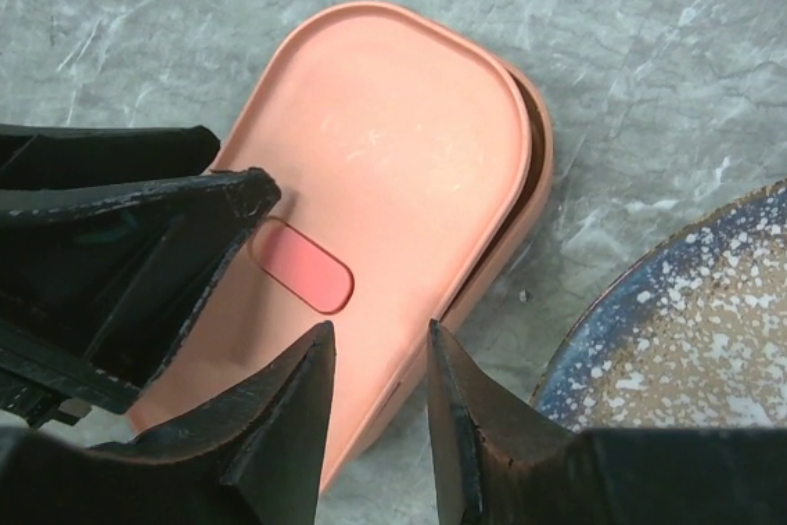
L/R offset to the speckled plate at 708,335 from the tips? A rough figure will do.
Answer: 12 cm right.
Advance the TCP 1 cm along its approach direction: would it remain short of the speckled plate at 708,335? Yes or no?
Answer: Yes.
